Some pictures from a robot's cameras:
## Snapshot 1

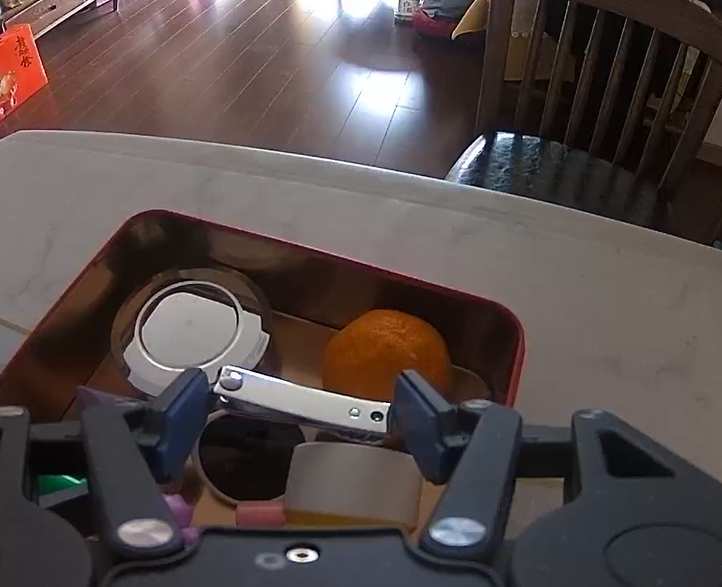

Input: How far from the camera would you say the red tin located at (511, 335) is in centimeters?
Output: 20.4cm.
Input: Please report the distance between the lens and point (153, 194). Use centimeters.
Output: 33.7cm.
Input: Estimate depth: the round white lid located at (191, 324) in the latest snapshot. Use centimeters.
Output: 23.4cm.
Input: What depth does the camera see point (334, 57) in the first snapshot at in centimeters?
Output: 208.0cm.
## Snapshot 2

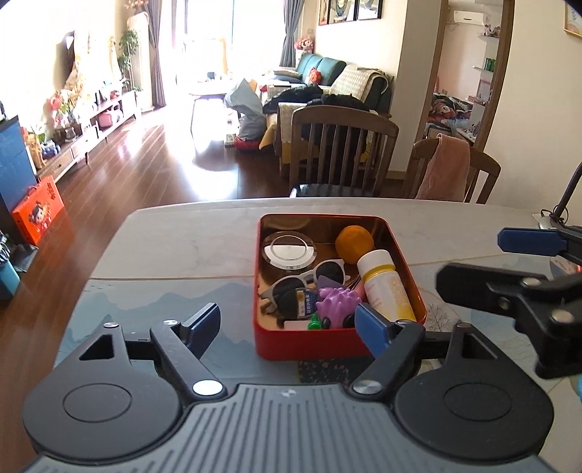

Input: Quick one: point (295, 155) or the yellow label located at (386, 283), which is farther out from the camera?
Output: Point (295, 155).
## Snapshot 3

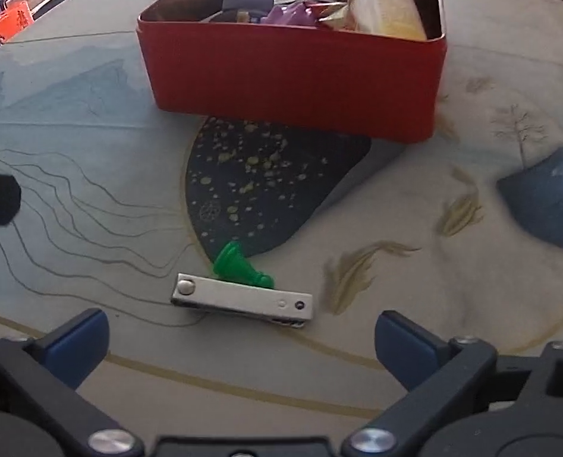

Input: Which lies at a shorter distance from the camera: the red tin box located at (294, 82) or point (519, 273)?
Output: Point (519, 273).
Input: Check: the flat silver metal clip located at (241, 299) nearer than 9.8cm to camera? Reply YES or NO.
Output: NO.
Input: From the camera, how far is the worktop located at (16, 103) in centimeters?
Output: 30.8cm.
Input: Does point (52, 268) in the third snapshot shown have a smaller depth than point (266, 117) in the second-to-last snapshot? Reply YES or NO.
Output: YES.
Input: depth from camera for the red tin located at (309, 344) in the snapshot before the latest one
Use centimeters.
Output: 25.6cm.
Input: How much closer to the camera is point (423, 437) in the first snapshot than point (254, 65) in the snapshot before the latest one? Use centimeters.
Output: 376.8cm.
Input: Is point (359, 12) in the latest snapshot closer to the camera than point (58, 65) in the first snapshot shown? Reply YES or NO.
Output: YES.
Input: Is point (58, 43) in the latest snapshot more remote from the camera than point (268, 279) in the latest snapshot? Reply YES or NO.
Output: YES.
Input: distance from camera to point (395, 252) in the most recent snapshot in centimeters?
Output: 19.9cm.
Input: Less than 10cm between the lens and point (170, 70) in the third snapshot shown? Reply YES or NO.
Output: NO.
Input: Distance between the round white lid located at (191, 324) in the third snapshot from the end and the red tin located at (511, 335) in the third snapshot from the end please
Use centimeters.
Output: 14.1cm.
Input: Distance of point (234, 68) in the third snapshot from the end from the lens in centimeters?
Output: 200.7cm.
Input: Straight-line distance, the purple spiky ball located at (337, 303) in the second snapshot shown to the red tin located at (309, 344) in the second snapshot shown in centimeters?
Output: 5.2cm.
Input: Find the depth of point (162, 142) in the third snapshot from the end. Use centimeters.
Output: 37.6cm.
